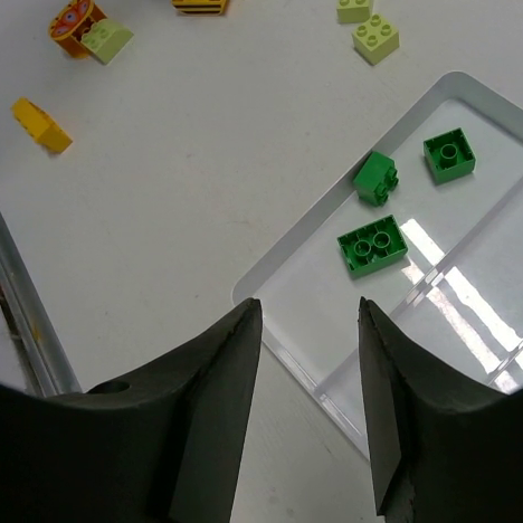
Question: is the orange lego at (x=73, y=22) down or up from the dark green lego at (x=447, y=151) in the frame
Answer: Up

Question: If the dark green rectangular plastic brick at (x=373, y=246) is your reference, is the orange lego at (x=73, y=22) up or down in this image?
Answer: Up

Question: Is the dark green rectangular plastic brick at (x=373, y=246) too wide to go between the gripper's fingers at their full opening of 10 cm?
Answer: No

